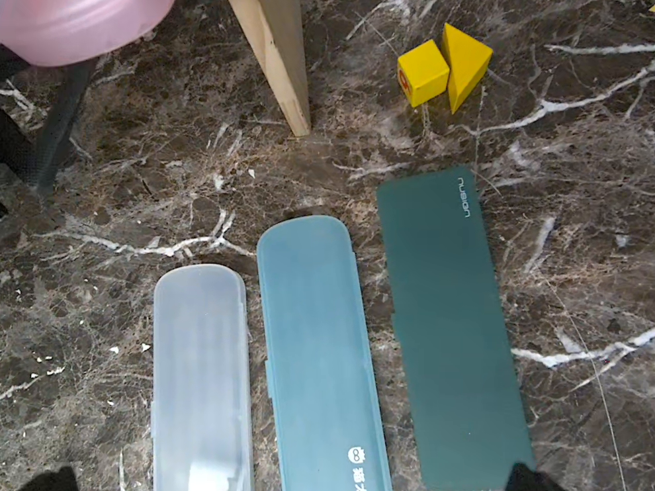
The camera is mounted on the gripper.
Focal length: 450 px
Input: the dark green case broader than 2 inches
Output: yes
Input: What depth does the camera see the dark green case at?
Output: 11.9 inches
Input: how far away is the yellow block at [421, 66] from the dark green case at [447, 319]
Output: 6.9 inches
